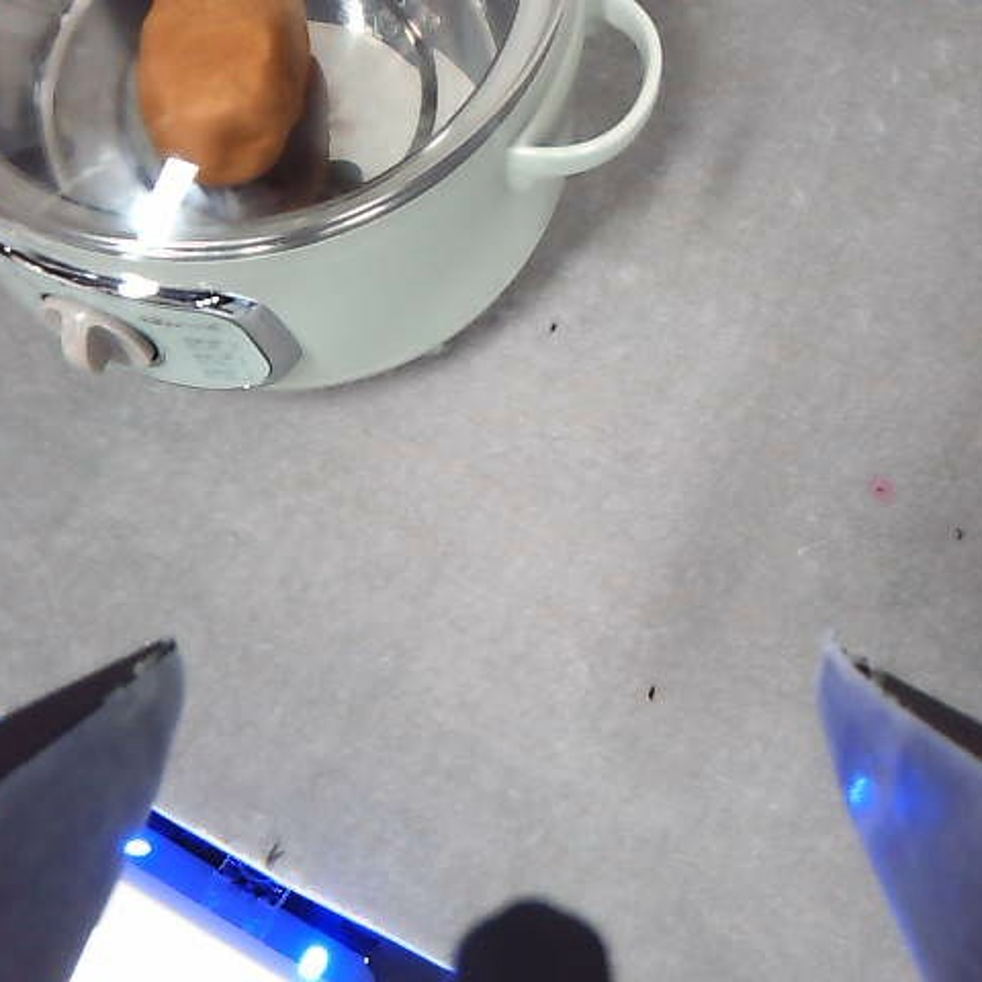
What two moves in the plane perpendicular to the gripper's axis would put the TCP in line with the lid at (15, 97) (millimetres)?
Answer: In the gripper's own frame, pointing the fingers straight at the lid at (15, 97) calls for a shift of 194 mm left and 84 mm up.
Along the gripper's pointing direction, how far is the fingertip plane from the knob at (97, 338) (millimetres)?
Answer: Depth-wise, along the approach, the knob at (97, 338) lies in front of the fingers by 209 mm.
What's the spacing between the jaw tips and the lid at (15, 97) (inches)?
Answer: From the fingertips, the distance to the lid at (15, 97) comes to 13.9 in.
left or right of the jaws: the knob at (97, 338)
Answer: The knob at (97, 338) is positioned to the gripper's left.
